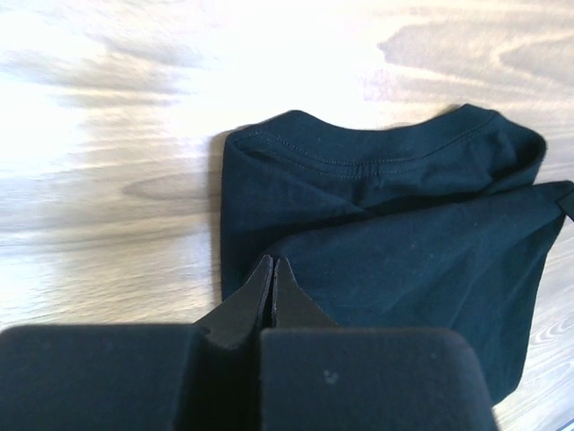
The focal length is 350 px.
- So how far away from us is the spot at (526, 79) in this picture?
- Close to 260 millimeters.
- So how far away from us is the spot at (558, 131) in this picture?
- Close to 296 millimeters.
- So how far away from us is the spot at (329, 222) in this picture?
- Close to 208 millimeters.
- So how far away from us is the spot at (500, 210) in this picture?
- Close to 255 millimeters.
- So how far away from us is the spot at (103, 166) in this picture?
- Close to 152 millimeters.
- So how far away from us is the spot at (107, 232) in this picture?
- Close to 160 millimeters.
